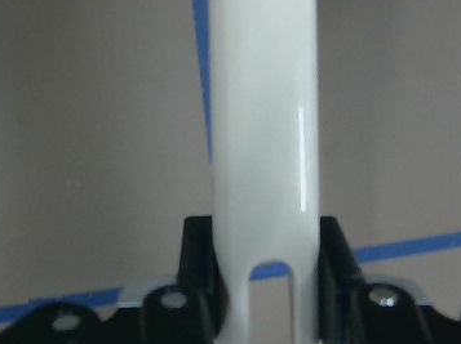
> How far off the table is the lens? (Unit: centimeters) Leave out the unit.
26
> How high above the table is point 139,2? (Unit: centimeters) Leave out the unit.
0
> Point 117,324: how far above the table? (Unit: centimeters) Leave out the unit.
17
